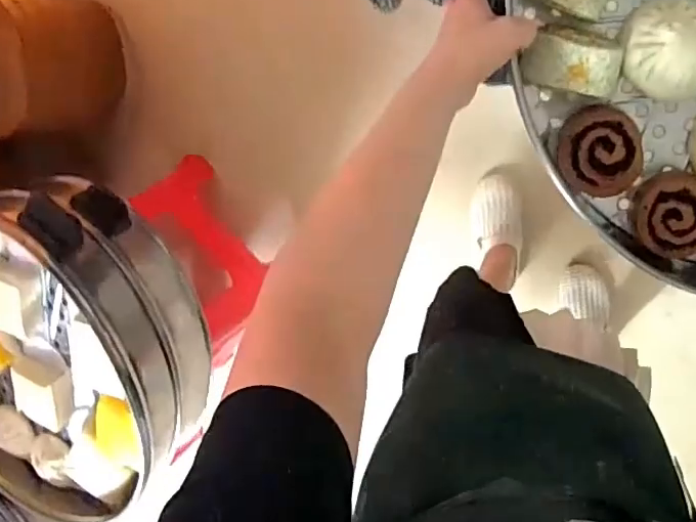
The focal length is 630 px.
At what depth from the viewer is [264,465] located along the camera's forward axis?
300mm

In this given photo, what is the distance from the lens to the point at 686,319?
1114mm

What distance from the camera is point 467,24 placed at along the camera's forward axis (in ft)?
1.40

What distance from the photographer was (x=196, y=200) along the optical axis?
133.3 cm

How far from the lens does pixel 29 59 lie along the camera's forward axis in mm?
1013

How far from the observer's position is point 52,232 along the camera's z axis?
75.1 cm

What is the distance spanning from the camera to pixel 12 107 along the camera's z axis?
3.477 feet

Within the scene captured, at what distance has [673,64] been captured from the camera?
468 mm

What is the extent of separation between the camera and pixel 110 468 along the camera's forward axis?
0.79m
